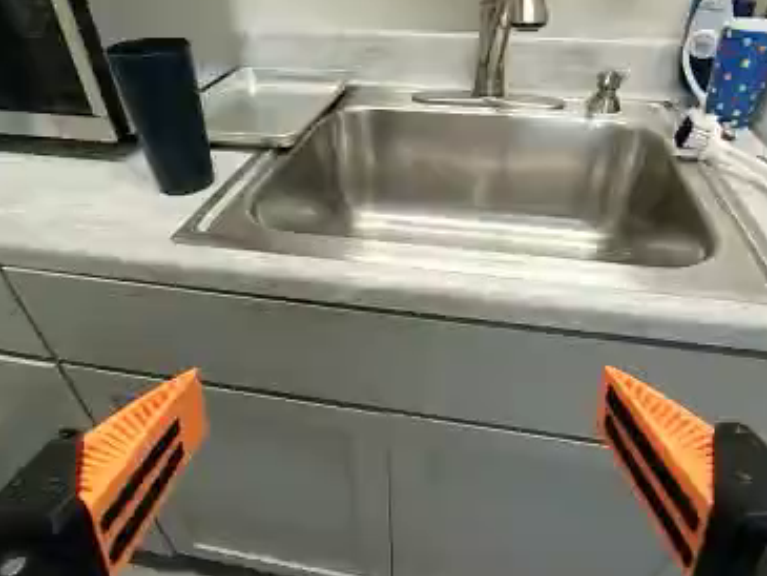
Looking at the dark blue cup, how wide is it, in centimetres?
It measures about 7.6 cm.
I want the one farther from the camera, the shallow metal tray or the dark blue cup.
The shallow metal tray is more distant.
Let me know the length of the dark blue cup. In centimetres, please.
I'd say 17.7 cm.
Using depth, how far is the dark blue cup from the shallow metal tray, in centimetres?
Looks like 27.9 cm.
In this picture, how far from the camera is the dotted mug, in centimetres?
About 66.4 cm.
